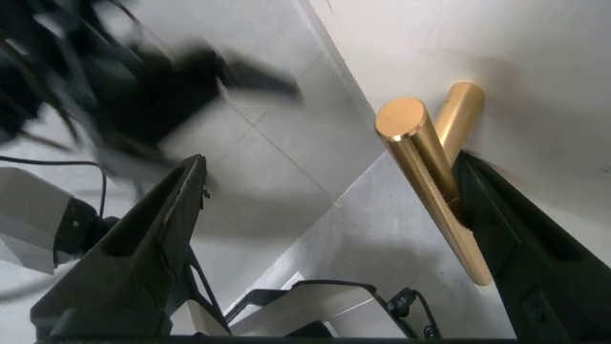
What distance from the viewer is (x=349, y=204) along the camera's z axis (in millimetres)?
890

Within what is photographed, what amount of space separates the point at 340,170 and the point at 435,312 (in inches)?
14.60

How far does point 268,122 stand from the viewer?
615 mm

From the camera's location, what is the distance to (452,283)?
66.1 cm

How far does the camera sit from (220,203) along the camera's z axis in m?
0.725

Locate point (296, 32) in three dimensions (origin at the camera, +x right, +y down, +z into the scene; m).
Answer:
(-0.015, -0.233, 0.528)

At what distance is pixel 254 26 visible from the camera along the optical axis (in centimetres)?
49.8

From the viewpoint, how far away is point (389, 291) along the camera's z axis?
737 mm

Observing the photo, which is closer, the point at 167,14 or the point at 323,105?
the point at 167,14

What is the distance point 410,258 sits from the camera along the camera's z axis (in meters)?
0.737

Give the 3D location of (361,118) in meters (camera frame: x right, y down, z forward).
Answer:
(0.123, -0.115, 0.689)

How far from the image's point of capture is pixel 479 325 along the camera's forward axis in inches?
23.57

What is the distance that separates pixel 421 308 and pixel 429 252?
122mm

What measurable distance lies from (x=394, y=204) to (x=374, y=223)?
0.073 meters

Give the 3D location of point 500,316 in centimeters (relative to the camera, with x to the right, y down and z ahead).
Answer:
(36.8, 27.6, 58.8)

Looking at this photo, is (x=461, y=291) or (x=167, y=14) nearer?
(x=167, y=14)

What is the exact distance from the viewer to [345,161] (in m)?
0.754

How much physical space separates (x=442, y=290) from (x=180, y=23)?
0.701m

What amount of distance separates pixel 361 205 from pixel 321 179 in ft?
0.580

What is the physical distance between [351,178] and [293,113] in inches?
10.54
